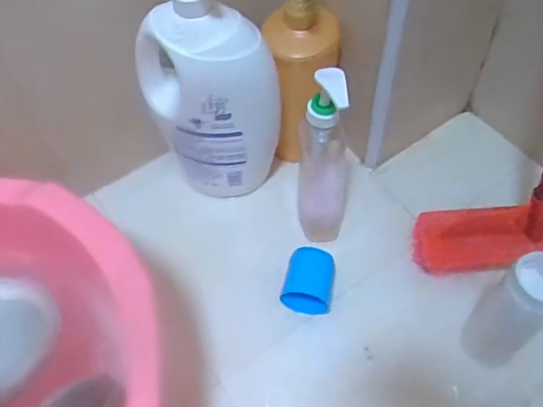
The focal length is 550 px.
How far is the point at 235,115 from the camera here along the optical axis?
1.825 ft

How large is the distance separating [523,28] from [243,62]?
0.310 metres

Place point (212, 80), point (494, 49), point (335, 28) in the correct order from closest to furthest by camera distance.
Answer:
point (212, 80), point (335, 28), point (494, 49)

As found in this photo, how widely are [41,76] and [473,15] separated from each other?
0.478 m

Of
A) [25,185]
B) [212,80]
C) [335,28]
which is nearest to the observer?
[25,185]

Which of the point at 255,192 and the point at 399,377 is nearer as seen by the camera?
the point at 399,377

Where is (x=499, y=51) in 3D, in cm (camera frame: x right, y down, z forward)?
(26.6, -17.7, 63.7)

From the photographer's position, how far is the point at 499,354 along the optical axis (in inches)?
21.19

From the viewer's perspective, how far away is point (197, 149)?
0.599 metres

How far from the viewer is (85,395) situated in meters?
0.422

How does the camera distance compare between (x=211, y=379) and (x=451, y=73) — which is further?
(x=451, y=73)

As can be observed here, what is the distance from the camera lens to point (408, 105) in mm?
707

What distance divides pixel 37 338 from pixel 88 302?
120 millimetres

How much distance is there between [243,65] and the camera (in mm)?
520

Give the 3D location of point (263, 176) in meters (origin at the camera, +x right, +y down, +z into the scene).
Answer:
(-0.010, -0.033, 0.672)

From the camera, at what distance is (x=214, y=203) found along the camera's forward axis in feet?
2.334

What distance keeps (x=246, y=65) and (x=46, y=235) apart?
0.811 ft

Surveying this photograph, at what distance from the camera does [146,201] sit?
0.708 meters

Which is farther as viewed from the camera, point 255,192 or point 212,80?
point 255,192

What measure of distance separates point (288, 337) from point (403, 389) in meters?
0.129

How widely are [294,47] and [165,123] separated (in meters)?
0.161

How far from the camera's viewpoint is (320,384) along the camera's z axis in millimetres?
553

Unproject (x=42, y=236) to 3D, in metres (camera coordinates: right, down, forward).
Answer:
(-0.213, 0.031, 0.514)
